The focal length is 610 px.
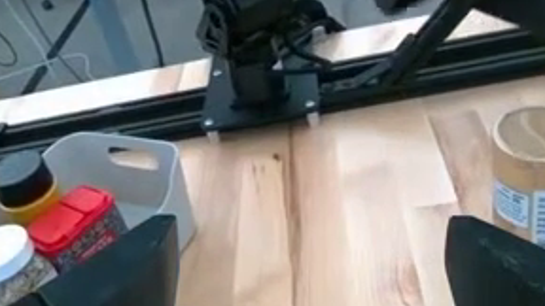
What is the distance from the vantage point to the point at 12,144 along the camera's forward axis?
72.2 cm

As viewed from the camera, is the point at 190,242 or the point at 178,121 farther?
the point at 178,121

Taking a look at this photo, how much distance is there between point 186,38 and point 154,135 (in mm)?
2255

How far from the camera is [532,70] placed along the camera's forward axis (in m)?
0.623

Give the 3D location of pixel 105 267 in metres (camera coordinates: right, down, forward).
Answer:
(-0.023, 0.016, 0.084)

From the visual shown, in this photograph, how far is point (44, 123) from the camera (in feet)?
2.423

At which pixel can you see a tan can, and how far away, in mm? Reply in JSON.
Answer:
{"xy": [544, 180], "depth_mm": 365}

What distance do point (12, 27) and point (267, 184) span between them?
3375 millimetres

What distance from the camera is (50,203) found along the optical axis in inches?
18.51

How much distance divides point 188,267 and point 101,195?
9.6 cm

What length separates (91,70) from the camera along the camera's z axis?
2887 mm

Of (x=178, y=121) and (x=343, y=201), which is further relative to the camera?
(x=178, y=121)

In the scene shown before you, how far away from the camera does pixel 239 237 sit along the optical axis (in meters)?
0.525

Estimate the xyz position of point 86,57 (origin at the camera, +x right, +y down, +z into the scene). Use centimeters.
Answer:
(-93.2, -47.8, 302.7)

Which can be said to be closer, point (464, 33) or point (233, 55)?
point (233, 55)

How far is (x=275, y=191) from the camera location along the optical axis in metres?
0.565

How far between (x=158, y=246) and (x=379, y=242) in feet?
1.341

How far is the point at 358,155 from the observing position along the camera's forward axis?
581mm
